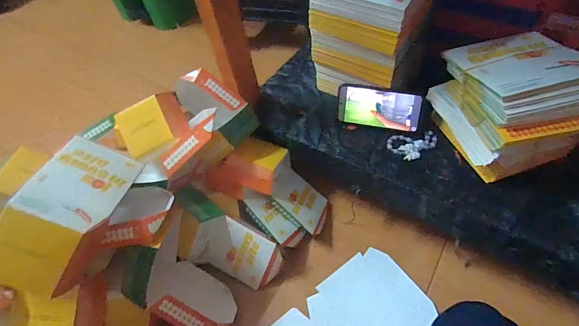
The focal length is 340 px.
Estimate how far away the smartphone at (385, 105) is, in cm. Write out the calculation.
Edge pixels: (338, 102), (420, 114)
Real size across the line of sight ≈ 15.9 cm
Apparent size = sqrt((420 - 338)^2 + (114 - 102)^2) = 83 px
Distance = focal length * real size / apparent size = 340 * 15.9 / 83 = 65.1 cm
